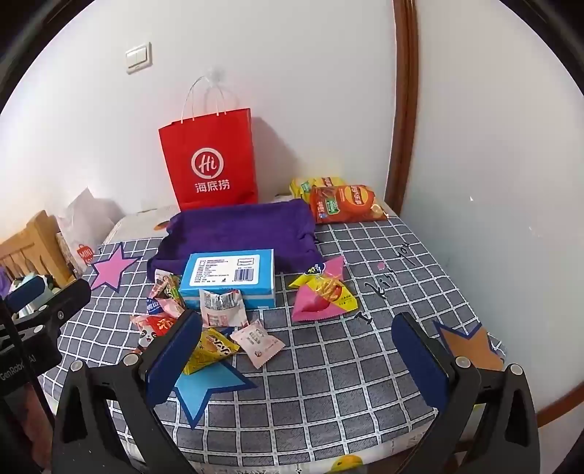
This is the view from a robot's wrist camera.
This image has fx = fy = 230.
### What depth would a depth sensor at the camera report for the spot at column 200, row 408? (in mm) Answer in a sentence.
Along the camera's viewing axis, the spot at column 200, row 408 is 224 mm out.

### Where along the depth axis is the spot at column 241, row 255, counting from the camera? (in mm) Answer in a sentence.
Along the camera's viewing axis, the spot at column 241, row 255 is 379 mm out.

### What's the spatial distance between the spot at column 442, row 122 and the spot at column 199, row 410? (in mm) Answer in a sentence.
Taking depth into account, the spot at column 442, row 122 and the spot at column 199, row 410 are 808 mm apart.

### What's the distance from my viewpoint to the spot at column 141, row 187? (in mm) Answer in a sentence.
Measured from the camera, the spot at column 141, row 187 is 605 mm away.

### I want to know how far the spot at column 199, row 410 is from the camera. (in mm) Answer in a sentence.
The camera is separated from the spot at column 199, row 410 by 222 mm.

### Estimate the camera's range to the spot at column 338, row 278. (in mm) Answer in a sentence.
Relative to the camera, the spot at column 338, row 278 sits at a depth of 360 mm.

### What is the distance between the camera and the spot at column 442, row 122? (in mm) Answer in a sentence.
Relative to the camera, the spot at column 442, row 122 sits at a depth of 450 mm.

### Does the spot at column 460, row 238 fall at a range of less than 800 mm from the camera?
Yes

